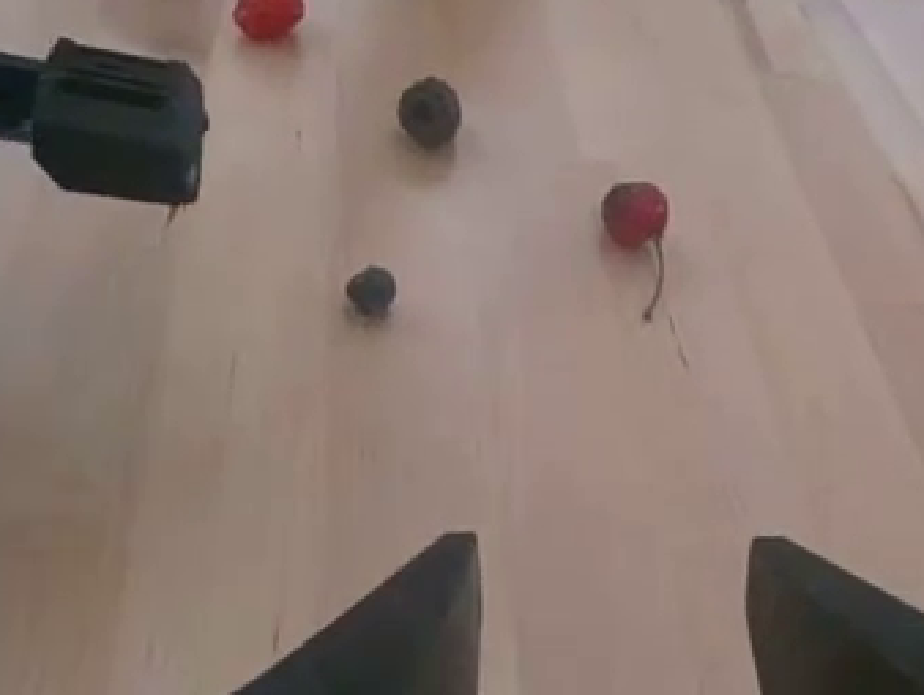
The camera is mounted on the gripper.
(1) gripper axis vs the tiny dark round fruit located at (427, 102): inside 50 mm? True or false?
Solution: False.
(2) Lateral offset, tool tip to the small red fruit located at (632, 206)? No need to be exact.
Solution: Right 25 mm.
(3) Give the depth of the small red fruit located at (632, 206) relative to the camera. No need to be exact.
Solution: ~313 mm.
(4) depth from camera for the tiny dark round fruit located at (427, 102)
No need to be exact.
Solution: ~326 mm.
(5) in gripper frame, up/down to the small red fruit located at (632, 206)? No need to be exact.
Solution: Up 25 mm.
